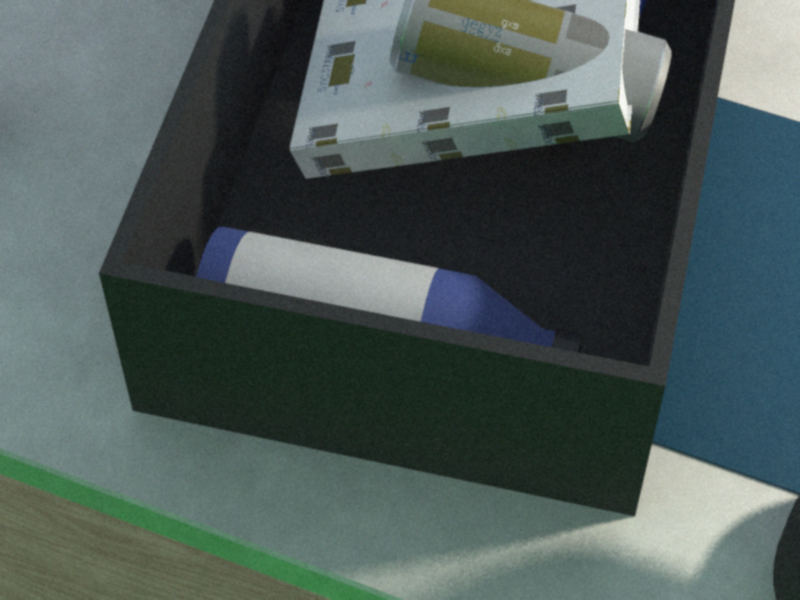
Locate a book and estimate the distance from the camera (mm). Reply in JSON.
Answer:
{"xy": [439, 118], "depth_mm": 854}

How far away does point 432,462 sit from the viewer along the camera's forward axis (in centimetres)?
85.3

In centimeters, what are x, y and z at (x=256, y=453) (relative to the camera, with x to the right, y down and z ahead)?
(-7.2, 7.7, 86.9)

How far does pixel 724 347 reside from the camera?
2.964 feet

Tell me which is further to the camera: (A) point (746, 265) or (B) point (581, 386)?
(A) point (746, 265)

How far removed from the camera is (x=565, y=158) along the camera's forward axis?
0.976 m

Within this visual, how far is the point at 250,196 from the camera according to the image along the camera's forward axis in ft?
3.151

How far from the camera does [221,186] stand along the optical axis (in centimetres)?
94.0

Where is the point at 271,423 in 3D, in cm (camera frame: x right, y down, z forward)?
(-6.4, 6.2, 86.0)

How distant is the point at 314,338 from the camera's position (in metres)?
0.787

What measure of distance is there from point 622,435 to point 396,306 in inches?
5.07

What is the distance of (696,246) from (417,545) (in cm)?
23.7

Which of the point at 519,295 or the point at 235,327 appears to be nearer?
the point at 235,327

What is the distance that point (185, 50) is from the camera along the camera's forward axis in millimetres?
1028

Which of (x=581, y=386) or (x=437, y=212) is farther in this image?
(x=437, y=212)

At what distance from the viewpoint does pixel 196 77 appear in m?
0.854

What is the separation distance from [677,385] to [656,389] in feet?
0.458

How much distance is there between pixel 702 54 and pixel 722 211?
0.117m
